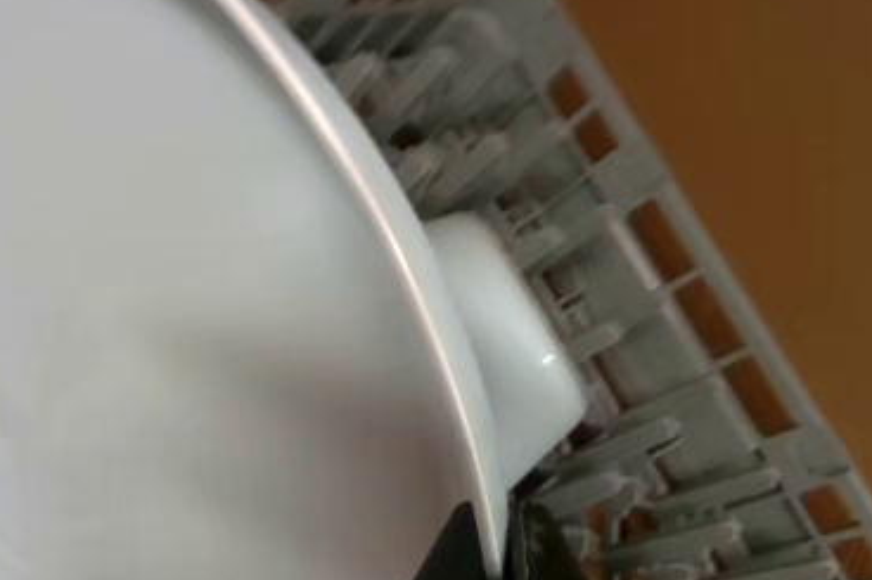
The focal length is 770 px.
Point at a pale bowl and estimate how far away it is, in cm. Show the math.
Location: (510, 339)
Edge pixels: (479, 220), (547, 454)
Span in pixels = sqrt((547 - 479)**2 + (454 - 220)**2) = 244 px
Actual span ~ 9.4 cm
Distance from the camera = focal length * actual span / span in pixels = 770 * 9.4 / 244 = 29.7 cm
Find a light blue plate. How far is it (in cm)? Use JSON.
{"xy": [58, 308], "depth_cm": 11.6}
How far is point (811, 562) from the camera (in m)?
0.439
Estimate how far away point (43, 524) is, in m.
0.134
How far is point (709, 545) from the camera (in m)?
0.441
